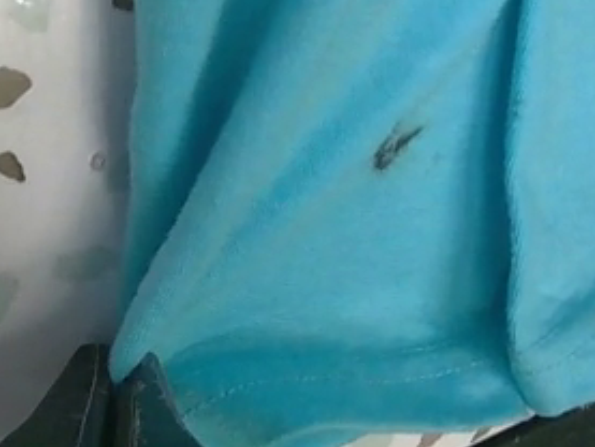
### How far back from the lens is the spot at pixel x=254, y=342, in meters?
Close to 0.164 m.

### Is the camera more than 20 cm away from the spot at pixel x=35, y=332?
no

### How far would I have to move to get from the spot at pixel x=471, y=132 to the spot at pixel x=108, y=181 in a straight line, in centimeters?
Roughly 7.5 cm in a straight line.

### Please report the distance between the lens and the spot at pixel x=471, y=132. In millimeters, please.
170 mm.

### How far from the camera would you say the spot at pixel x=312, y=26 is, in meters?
About 0.133 m.

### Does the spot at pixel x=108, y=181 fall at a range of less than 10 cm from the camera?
no

